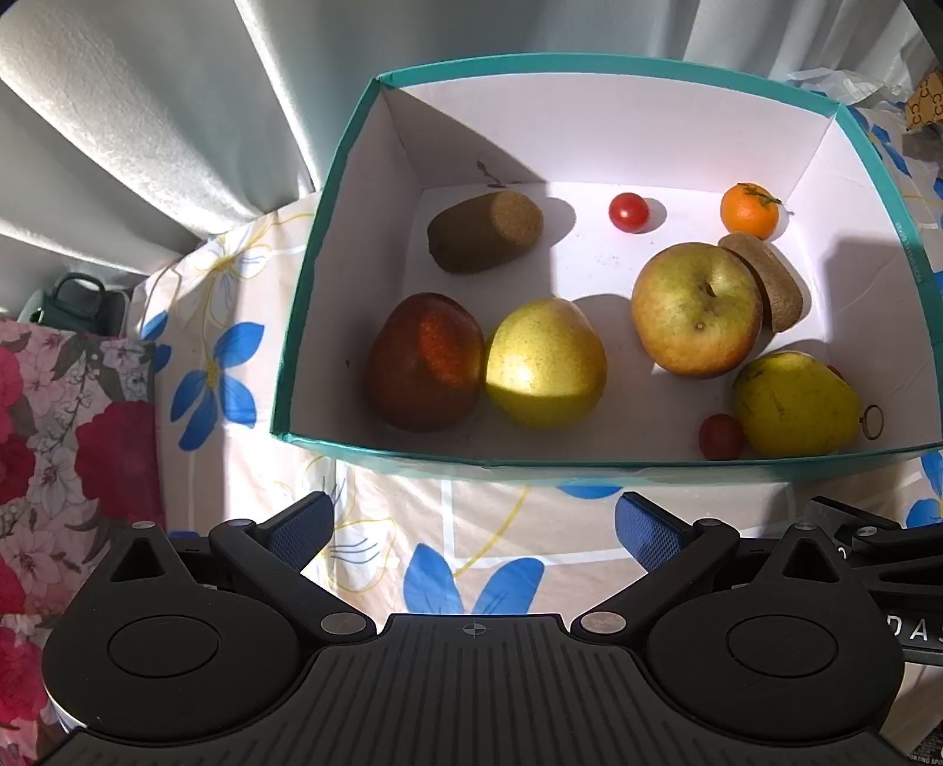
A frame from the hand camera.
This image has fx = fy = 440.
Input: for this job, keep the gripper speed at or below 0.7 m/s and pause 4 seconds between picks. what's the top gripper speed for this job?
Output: the gripper speed is capped at 0.7 m/s.
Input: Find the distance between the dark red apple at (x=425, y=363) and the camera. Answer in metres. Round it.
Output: 0.19 m
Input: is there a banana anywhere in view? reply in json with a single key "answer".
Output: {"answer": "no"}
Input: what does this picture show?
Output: a black gripper in front of an open box of assorted fruit on a flowery cloth.
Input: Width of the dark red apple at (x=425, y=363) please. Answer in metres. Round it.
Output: 0.05 m
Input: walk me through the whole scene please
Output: an open box with a teal rim holds a mix of fruit, partly in sunlight and partly in shadow. it sits on a cloth printed with blue flowers, with a pale curtain behind it and a pink and red floral fabric off to the left. the black gripper is in the foreground with its two fingers open.
